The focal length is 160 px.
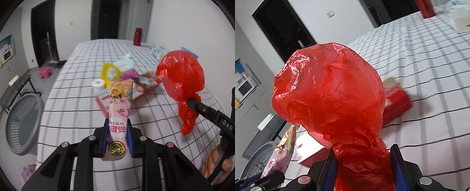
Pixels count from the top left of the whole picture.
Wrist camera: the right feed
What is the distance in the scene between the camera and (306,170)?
10.59 inches

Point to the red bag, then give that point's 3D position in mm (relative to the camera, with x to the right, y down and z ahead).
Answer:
(329, 96), at (-13, 0, 93)

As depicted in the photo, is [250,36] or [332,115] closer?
[332,115]

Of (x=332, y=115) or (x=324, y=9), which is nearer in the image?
(x=332, y=115)

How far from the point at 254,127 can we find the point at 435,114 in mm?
2840

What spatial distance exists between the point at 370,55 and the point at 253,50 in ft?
10.013

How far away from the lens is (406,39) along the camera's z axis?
0.529 meters

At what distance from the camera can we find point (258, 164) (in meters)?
0.545

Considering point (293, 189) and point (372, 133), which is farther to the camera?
point (372, 133)

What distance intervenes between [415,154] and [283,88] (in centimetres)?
16.6

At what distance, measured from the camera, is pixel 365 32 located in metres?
2.201

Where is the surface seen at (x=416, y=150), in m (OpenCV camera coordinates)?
(0.081, 0.068, 0.186)

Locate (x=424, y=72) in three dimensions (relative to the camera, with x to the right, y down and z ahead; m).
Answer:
(0.147, -0.050, 0.313)

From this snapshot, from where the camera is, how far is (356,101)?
3.80 inches

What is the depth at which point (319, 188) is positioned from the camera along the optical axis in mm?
70

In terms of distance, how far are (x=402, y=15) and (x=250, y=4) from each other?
307.6cm

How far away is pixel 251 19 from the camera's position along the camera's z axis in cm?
237.1

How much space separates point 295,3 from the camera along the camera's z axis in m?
2.101
